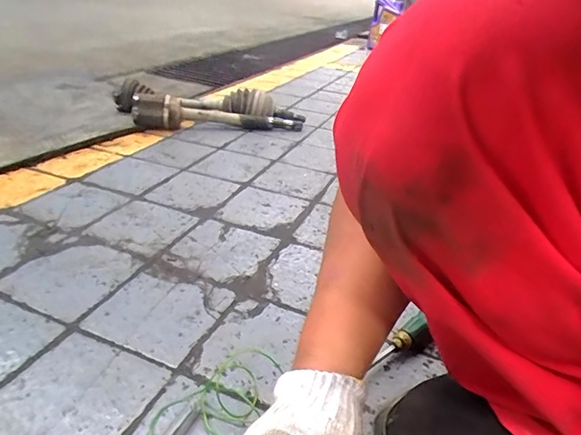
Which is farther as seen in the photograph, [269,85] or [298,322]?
[269,85]

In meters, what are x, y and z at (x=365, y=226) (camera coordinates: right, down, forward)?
(0.037, 0.005, 0.211)

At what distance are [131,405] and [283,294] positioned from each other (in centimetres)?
24.0

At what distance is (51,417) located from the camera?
0.416 meters

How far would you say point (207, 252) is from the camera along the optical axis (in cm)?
67.1

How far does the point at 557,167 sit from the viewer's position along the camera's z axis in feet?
0.484

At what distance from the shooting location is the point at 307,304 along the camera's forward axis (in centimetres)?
58.8

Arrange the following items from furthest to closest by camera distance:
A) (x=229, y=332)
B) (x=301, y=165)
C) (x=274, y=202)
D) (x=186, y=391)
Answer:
(x=301, y=165), (x=274, y=202), (x=229, y=332), (x=186, y=391)

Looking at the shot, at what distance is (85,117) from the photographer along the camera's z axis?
119.0 cm

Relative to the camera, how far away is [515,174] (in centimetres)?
15.4

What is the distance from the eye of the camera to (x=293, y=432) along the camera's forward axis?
0.225 m

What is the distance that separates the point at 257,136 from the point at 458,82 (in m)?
1.003

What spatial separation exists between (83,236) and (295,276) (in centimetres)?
35.4

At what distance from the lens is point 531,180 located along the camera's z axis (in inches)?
6.02

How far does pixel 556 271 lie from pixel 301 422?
0.148 metres

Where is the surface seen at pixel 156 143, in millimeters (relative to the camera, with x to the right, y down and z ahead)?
(-330, -182, 1048)

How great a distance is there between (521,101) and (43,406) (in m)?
0.487

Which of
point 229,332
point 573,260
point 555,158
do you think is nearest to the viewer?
point 555,158

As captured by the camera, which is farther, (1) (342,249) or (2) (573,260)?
(1) (342,249)

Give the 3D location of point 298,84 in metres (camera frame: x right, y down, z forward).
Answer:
(0.033, -0.527, 1.686)

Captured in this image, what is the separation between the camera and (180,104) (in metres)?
1.116

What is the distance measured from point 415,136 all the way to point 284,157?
873 mm
